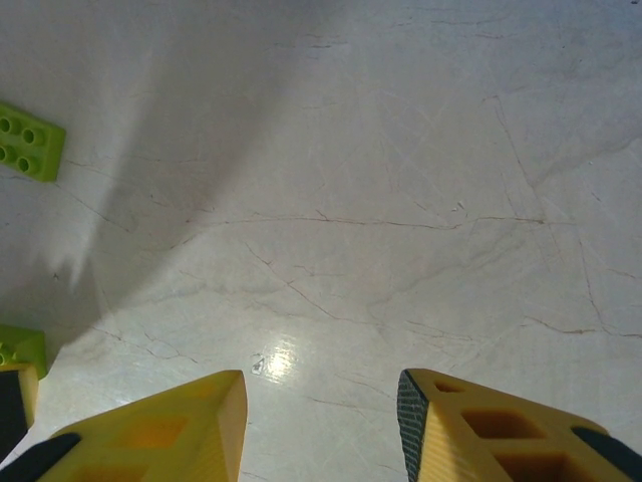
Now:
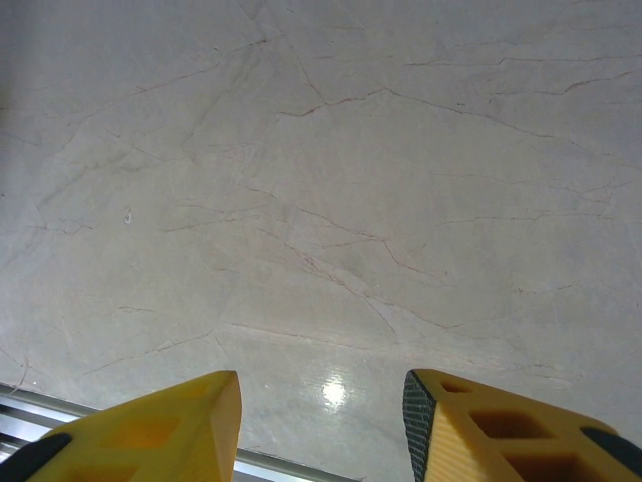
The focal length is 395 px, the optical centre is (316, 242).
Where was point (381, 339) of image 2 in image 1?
out of view
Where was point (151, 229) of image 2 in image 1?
[292, 391]
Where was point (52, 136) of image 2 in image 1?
[156, 228]
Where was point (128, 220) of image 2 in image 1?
[258, 370]
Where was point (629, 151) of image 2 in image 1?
out of view
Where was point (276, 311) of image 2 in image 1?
out of view
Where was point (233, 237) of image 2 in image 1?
hidden
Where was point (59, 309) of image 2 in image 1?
hidden
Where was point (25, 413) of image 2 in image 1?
out of view
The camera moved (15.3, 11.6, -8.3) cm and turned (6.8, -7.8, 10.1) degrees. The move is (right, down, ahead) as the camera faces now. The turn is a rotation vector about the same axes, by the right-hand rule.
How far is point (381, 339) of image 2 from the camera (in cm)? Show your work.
In image 1: out of view, so can't triangulate
Depth by eye ~ 24.2 cm
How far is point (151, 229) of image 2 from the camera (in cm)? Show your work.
In image 1: (292, 391)
Lens distortion: small
With the camera's turn undone = (292, 391) rotated by (-6.8, 7.8, -10.1) degrees = (378, 445)
Parallax in x = 378 - 151 = 227 px
Pixels from centre = 378 - 316 = 62 px
Depth = (focal length * move right - pixels from centre * move ahead) / parallax = (395 * 15.3 - 62 * (-8.3)) / 227 = (6043.5 - (-514.6)) / 227 = 6558.1 / 227 = 28.9 cm
